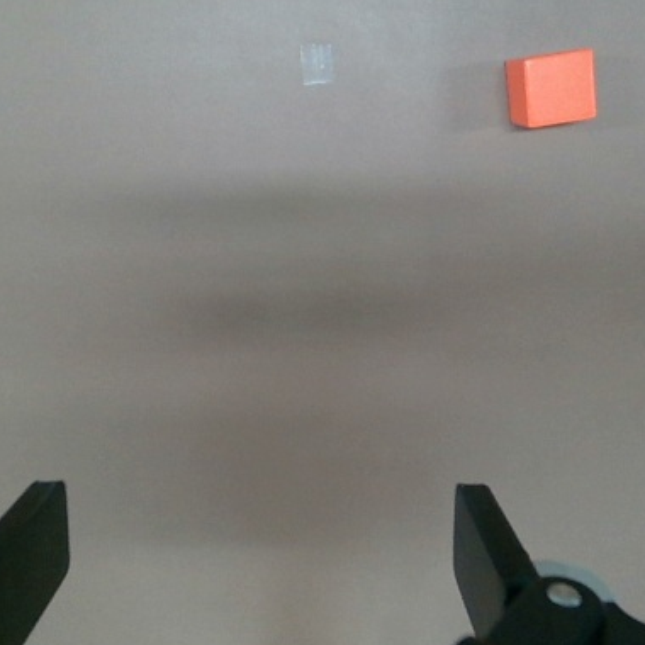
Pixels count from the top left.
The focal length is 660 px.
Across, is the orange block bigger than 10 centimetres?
No.
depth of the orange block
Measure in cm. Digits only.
47
